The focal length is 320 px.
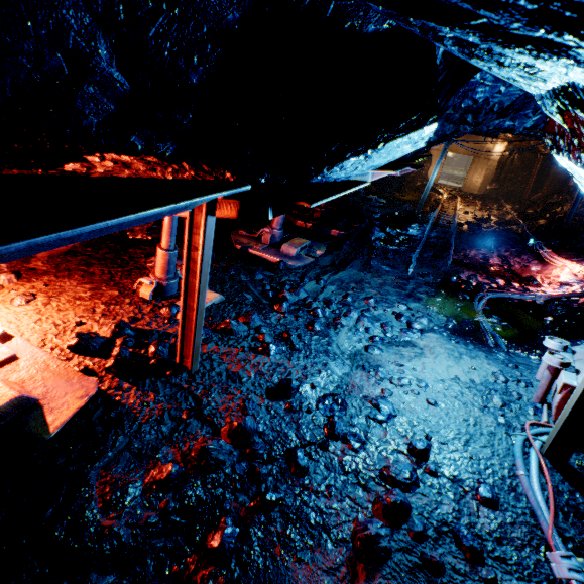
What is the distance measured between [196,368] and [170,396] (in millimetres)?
427

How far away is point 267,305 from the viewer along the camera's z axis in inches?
202

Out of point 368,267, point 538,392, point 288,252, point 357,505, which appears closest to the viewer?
point 357,505

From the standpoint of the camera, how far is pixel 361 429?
11.0ft

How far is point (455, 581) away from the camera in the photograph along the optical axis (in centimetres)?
229

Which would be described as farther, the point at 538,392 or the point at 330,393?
the point at 538,392

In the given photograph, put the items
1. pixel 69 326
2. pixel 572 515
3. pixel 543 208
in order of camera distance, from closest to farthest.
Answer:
1. pixel 572 515
2. pixel 69 326
3. pixel 543 208

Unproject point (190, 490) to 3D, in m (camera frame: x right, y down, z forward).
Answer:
(-0.80, 1.56, 2.52)

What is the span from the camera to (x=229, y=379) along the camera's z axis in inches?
139

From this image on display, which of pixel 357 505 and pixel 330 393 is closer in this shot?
pixel 357 505

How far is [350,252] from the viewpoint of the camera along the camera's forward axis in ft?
27.0

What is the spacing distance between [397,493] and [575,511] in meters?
1.72

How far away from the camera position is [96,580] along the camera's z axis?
77.3 inches

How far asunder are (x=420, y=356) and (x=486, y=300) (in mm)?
3208

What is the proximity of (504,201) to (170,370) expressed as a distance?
22.9 meters

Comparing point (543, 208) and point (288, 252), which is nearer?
point (288, 252)

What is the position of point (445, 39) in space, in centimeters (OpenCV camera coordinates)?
(49, -81, 104)

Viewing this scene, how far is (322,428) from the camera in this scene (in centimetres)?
327

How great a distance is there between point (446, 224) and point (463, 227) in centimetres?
79

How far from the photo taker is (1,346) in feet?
10.6

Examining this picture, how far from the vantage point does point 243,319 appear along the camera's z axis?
4.45 m

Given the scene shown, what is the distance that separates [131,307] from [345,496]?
3.40 meters

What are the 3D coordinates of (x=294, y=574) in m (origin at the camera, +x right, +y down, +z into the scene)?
(0.01, 1.94, 2.19)
